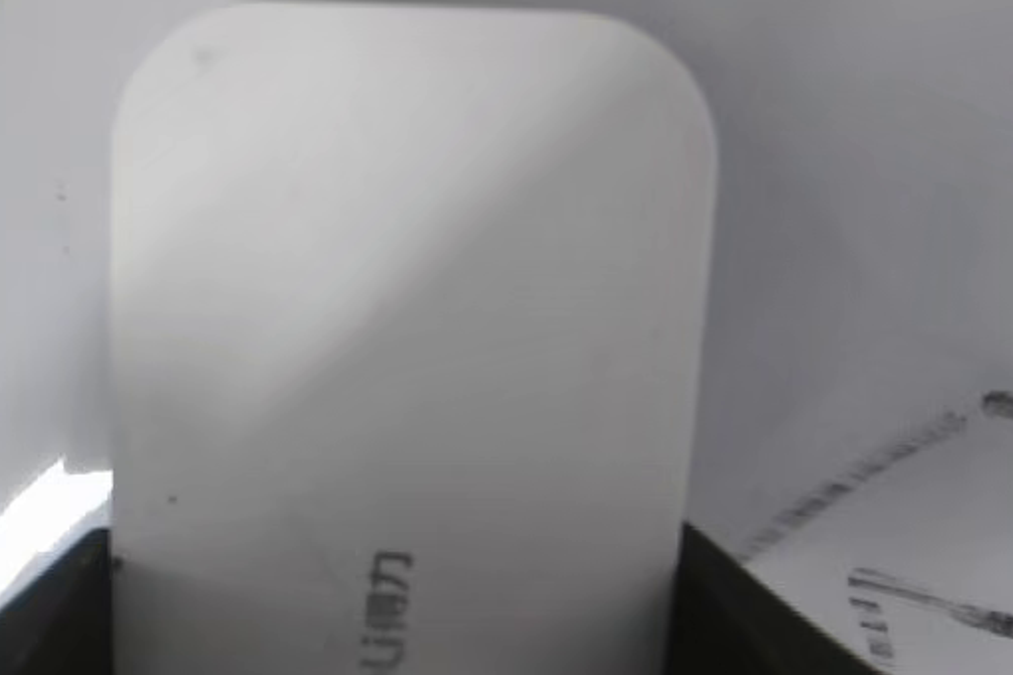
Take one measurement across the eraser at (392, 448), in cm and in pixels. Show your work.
Real size ~ 5.9 cm
Endpoints: (114, 448), (690, 448)
Apparent size = 690 - 114 = 576 px
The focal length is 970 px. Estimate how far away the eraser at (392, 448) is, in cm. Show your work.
Distance from the camera = focal length * real size / apparent size = 970 * 5.9 / 576 = 9.9 cm
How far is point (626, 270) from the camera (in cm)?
9.6
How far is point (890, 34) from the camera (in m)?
0.136
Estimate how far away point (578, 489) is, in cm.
9.9
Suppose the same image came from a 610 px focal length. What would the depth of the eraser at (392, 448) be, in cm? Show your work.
Distance from the camera = focal length * real size / apparent size = 610 * 5.9 / 576 = 6.2 cm
